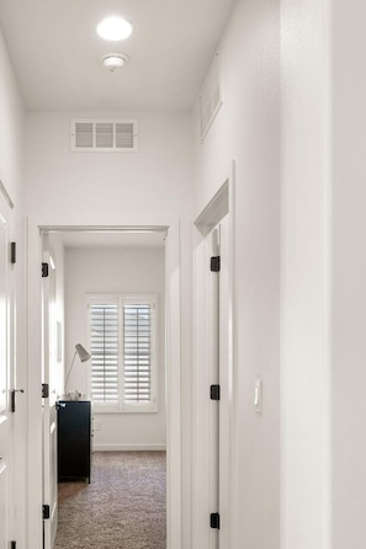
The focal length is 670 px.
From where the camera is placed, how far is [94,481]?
641 cm

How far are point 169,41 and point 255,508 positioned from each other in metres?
2.09

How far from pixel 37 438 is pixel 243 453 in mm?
1469

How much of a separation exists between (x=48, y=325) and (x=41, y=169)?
90cm

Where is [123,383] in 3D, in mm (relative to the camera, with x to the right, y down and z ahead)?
(-782, 1445, 8684)

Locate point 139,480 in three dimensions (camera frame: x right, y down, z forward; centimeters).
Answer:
(-43, 207, 647)

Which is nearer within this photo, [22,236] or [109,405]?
[22,236]

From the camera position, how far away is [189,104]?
3884 mm

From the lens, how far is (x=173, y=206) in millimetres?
3851

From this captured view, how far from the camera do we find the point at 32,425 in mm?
3526

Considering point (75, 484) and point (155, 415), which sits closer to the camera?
point (75, 484)

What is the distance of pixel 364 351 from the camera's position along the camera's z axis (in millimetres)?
1523

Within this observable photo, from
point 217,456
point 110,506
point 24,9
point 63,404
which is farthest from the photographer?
point 63,404

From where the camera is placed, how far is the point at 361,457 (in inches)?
58.6

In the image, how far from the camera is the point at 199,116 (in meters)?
3.72

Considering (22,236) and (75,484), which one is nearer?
(22,236)

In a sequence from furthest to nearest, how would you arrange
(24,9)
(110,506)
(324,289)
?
(110,506) > (24,9) > (324,289)

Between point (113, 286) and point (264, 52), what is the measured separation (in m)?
6.54

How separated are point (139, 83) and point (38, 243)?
99cm

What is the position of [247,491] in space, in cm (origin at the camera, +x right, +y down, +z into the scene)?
(24, 81, 243)

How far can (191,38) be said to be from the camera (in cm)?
319

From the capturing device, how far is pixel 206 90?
3506 mm

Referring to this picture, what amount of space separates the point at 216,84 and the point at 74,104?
945 millimetres
